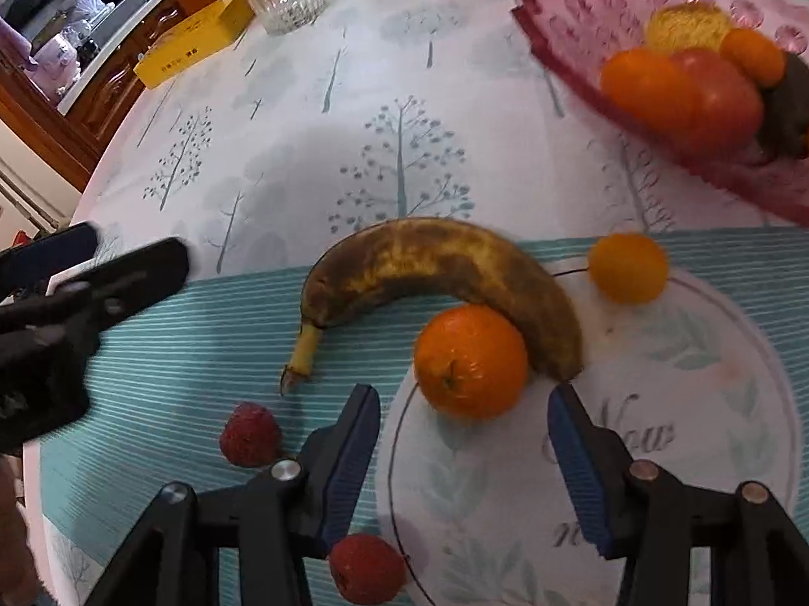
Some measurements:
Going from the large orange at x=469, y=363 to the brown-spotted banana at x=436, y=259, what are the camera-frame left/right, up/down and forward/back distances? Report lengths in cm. Left: 1.3 centimeters, up: 3.8 centimeters and forward: 3.1 centimeters
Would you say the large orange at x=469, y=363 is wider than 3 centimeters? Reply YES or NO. YES
